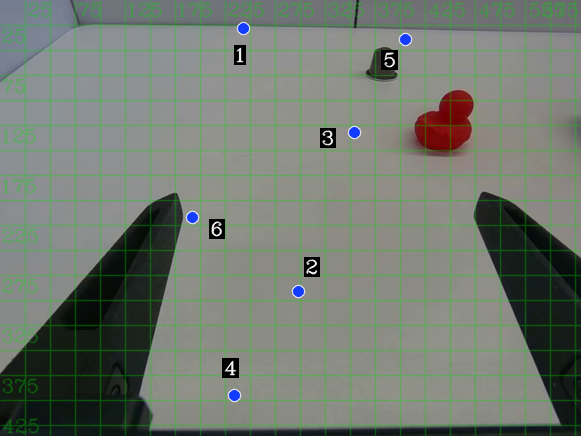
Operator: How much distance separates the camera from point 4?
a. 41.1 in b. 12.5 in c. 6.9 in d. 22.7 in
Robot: c.
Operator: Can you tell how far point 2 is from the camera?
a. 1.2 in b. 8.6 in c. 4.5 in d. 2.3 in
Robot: b.
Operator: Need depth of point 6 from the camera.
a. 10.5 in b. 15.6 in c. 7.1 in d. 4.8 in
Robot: a.
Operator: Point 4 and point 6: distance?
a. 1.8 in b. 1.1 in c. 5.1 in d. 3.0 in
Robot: c.
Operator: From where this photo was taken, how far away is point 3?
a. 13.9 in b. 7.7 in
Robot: a.
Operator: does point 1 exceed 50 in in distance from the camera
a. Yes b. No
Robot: b.
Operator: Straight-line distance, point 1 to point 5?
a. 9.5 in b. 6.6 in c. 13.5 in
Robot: a.
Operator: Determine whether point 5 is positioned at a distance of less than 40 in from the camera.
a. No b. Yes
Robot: b.
